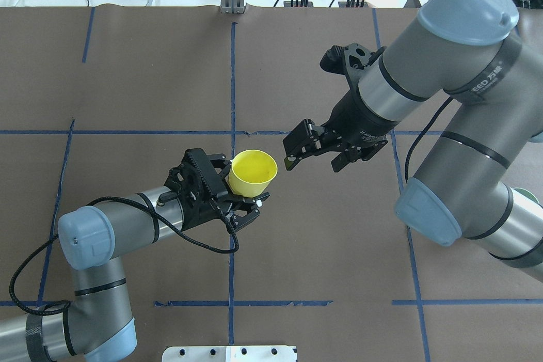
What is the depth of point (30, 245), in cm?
79.3
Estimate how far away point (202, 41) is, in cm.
99.4
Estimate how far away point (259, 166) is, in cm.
64.6
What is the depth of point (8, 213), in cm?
81.9
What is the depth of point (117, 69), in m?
0.959
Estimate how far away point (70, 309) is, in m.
0.522
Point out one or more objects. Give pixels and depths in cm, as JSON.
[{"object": "aluminium frame post", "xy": [232, 1], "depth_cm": 99.1}]
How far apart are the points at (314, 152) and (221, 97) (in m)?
0.473
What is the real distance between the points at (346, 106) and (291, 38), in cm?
61.4
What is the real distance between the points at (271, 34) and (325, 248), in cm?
60.2
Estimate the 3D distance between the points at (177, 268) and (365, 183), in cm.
47.6
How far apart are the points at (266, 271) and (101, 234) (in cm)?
42.8
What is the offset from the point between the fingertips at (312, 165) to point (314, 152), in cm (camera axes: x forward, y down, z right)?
-7.5, -1.6, -1.2
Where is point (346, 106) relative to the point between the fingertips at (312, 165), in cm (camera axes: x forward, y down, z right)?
-13.3, -7.2, 1.8
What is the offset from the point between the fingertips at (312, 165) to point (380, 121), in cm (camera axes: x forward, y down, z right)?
-15.4, -4.9, 5.3
